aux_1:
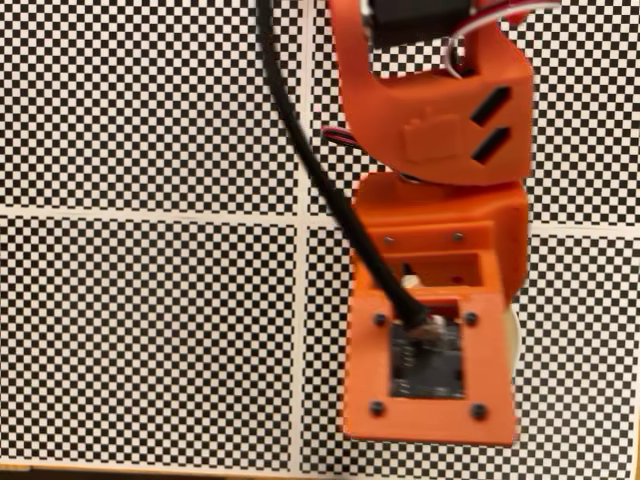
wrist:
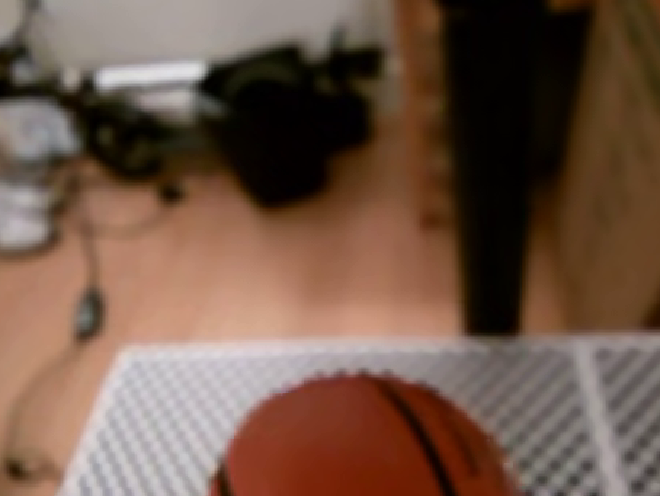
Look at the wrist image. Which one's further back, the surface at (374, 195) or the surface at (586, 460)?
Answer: surface at (374, 195)
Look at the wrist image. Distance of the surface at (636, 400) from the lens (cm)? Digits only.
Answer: 23.3
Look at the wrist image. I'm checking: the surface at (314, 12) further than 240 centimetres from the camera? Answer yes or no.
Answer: no
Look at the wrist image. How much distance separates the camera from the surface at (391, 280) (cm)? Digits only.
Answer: 94.3
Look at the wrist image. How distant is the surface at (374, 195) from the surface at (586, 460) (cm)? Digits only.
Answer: 91.9
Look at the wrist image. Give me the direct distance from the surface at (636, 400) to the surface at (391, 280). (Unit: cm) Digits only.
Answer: 71.1
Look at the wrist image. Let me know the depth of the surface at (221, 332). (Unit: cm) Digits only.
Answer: 93.8
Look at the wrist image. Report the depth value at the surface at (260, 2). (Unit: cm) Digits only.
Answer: 109.7
